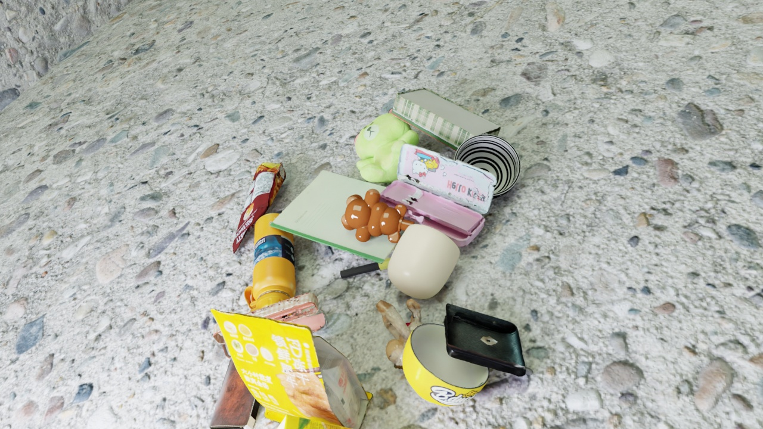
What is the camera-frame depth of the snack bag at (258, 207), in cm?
116.7
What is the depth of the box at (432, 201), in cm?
96.9
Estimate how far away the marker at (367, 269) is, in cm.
96.6
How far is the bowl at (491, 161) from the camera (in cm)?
100.6
